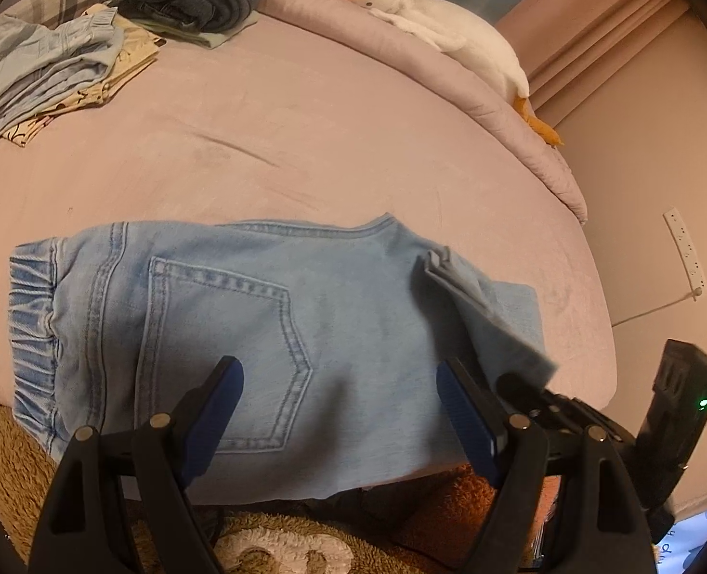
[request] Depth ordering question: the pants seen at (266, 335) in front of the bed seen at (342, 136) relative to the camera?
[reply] Yep
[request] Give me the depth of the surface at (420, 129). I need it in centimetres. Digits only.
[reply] 40.1
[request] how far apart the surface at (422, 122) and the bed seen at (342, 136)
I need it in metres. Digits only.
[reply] 0.204
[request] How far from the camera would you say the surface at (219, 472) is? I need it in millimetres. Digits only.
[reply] 120
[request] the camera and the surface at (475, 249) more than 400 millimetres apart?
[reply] Nope
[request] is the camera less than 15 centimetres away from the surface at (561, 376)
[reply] Nope
